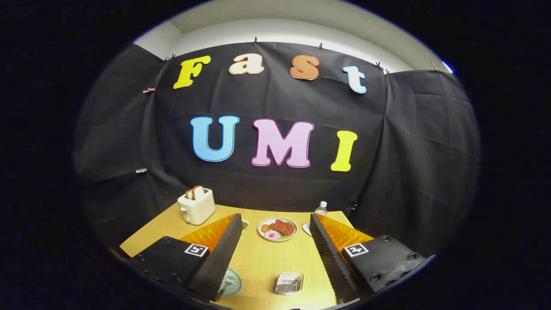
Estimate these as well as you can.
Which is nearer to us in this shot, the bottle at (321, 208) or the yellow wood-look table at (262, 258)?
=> yellow wood-look table
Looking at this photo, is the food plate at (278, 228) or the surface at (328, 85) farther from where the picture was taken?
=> surface at (328, 85)
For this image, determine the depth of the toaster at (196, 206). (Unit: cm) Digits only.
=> 58.5
